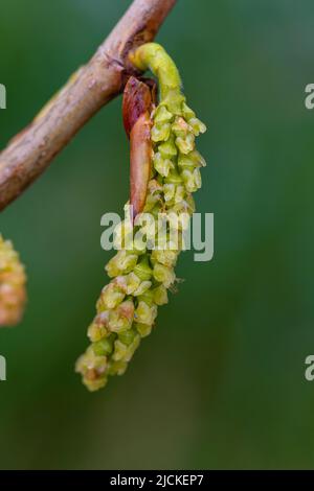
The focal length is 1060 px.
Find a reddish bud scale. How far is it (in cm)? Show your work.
Pixel: (139, 137)
Endpoints: (134, 218), (139, 79)
Apparent size = √((139 − 134)² + (218 − 79)²) = 139 px
True size ≈ 2.1 cm
Depth = focal length × true size / apparent size = 1060 × 2.1 / 139 = 16.0 cm
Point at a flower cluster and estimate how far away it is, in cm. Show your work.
Pixel: (146, 260)
Endpoints: (102, 386), (171, 66)
Apparent size = √((171 − 102)² + (386 − 66)²) = 327 px
True size ≈ 4.9 cm
Depth = focal length × true size / apparent size = 1060 × 4.9 / 327 = 15.9 cm
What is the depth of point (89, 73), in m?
0.178
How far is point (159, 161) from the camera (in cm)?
15.6
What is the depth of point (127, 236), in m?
0.159
